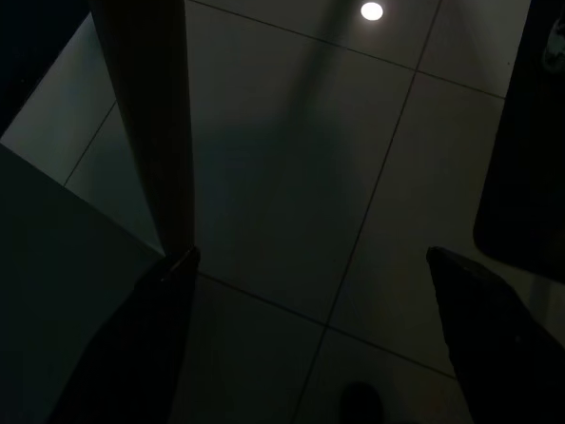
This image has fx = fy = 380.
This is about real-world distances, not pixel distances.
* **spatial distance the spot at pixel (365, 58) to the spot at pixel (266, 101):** 24.7cm
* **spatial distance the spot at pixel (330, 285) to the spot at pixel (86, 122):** 62.1cm
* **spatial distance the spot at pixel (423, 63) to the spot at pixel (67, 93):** 79.7cm
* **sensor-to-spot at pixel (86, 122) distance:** 82.0cm
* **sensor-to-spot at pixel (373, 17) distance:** 88.1cm
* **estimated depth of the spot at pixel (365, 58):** 85.3cm
